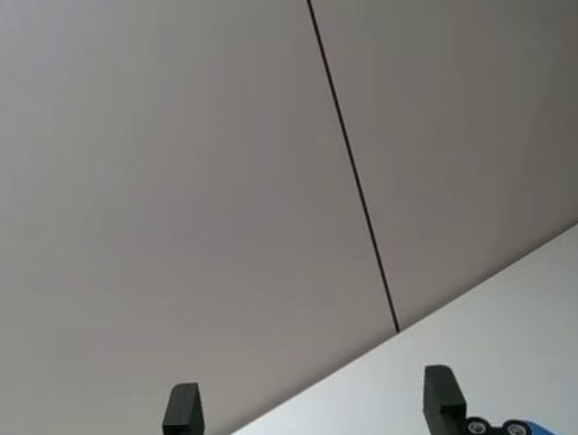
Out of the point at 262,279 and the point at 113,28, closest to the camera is the point at 113,28.
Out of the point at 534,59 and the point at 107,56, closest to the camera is the point at 107,56.
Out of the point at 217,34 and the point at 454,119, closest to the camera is the point at 217,34.
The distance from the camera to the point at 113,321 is 46.9 cm.
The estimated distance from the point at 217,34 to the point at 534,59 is 38.3 cm.
